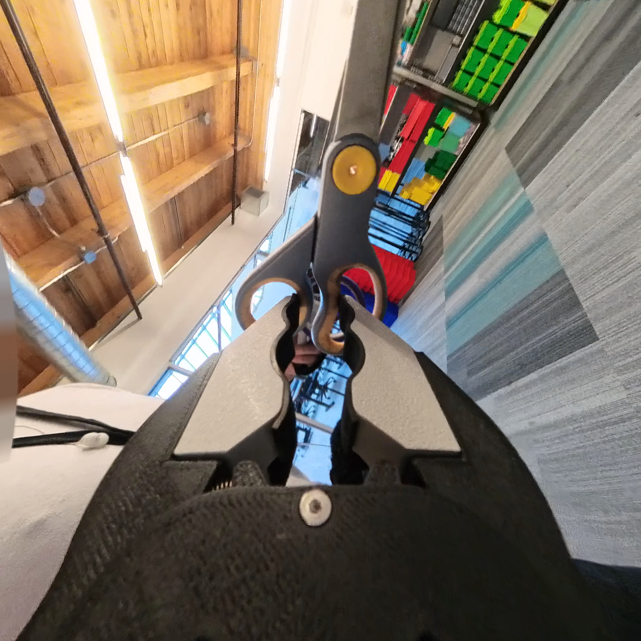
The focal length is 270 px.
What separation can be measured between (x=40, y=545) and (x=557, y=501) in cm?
136.8

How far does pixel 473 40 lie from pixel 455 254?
230.3 cm

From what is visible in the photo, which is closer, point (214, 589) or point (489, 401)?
point (214, 589)

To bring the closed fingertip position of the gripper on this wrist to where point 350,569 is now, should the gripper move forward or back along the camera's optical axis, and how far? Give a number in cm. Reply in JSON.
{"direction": "back", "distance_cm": 11.0}

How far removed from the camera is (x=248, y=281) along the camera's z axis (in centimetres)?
13.0

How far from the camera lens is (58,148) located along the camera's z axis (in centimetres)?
216.9

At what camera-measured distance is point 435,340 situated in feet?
7.546

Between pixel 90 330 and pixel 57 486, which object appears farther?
pixel 90 330

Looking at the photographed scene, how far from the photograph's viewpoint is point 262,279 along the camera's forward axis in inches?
5.11

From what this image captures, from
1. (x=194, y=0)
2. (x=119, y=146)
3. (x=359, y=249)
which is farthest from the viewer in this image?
(x=194, y=0)

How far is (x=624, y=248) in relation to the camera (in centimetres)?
107.1

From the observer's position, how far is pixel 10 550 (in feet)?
0.654

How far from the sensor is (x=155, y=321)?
3418mm

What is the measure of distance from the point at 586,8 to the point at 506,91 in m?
0.874

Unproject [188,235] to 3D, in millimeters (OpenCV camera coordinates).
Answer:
(-2188, -1417, 4468)

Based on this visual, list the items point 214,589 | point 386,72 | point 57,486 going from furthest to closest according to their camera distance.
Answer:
point 57,486 > point 386,72 > point 214,589

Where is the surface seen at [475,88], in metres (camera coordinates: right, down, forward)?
(1.744, -2.604, 3.024)

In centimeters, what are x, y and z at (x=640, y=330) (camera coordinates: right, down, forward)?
(108.7, 3.3, 91.3)

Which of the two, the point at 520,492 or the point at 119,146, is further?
the point at 119,146

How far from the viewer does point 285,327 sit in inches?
4.19

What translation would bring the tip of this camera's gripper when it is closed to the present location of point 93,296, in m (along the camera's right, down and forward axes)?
(-2.610, -0.262, 2.942)

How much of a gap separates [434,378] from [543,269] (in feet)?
5.933

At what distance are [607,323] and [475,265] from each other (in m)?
1.215

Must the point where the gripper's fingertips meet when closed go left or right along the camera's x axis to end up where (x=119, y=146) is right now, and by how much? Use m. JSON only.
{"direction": "left", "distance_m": 1.168}

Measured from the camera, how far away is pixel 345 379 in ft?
12.189

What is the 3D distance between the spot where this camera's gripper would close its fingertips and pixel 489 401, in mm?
1636

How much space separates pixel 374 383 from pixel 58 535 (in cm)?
30.3
